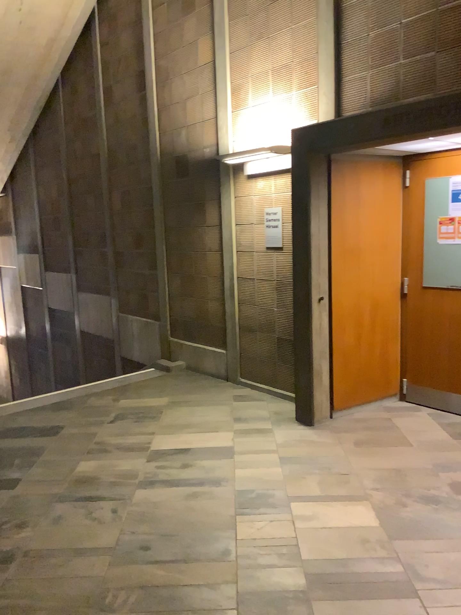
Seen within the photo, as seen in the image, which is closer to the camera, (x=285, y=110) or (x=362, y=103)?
(x=362, y=103)

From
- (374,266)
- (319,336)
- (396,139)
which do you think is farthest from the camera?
(374,266)

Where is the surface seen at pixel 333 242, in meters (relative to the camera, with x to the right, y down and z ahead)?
(0.81, -0.45, 3.98)

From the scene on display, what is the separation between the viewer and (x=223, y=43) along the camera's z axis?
470 centimetres

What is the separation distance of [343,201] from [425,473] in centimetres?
205

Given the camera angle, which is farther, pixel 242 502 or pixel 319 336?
pixel 319 336

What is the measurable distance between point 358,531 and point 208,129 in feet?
12.5

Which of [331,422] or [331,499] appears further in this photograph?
[331,422]

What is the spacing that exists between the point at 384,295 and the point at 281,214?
1.12 meters

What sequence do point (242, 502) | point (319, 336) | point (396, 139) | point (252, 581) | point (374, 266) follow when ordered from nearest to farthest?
1. point (252, 581)
2. point (242, 502)
3. point (396, 139)
4. point (319, 336)
5. point (374, 266)

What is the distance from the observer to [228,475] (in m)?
3.19

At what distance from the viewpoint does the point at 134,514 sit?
2.79 m

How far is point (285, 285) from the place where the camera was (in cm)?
444

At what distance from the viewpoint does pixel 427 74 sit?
327cm

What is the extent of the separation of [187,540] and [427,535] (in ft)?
3.90

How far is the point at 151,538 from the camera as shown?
256 cm

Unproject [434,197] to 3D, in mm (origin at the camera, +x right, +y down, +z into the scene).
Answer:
(1610, -814, 4008)

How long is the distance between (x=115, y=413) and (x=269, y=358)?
4.75 feet

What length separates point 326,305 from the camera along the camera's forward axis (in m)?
3.99

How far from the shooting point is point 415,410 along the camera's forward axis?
4211mm

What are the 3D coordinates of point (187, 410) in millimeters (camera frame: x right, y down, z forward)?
(-363, 947, 4395)

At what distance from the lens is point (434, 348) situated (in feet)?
13.6

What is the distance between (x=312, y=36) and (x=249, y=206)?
1469mm
